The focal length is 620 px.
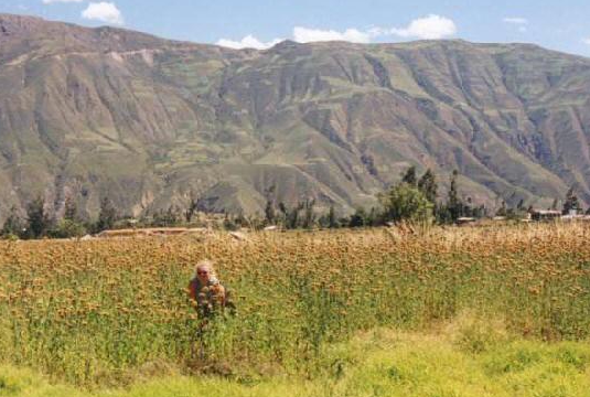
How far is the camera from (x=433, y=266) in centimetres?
1357

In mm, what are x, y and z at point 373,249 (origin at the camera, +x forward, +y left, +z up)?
(15069, -1842, -1226)

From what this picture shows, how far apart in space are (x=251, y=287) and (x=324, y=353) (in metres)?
2.59

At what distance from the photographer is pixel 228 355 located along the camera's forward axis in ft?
29.2

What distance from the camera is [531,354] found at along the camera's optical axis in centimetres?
967

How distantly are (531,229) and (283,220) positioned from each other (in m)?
60.0

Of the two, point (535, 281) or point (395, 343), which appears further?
point (535, 281)

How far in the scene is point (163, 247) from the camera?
14.6 meters

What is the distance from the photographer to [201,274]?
9.97 metres

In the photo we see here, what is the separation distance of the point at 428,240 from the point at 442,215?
5355cm

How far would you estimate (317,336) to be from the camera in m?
9.58

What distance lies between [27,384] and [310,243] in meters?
9.07

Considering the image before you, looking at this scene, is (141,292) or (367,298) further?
(367,298)

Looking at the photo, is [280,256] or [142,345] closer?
[142,345]

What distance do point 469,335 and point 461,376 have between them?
6.29ft

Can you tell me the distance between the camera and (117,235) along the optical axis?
24.9 metres

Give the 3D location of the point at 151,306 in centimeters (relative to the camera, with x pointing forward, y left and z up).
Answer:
(927, 216, -163)

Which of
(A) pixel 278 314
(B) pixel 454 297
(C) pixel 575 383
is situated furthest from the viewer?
(B) pixel 454 297

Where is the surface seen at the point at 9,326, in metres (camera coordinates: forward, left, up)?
(9.28, 4.39, -1.98)

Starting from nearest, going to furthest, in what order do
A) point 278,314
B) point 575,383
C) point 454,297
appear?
point 575,383, point 278,314, point 454,297

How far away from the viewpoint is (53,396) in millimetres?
7271

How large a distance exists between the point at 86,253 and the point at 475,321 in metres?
8.32

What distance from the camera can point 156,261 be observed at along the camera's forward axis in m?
12.8
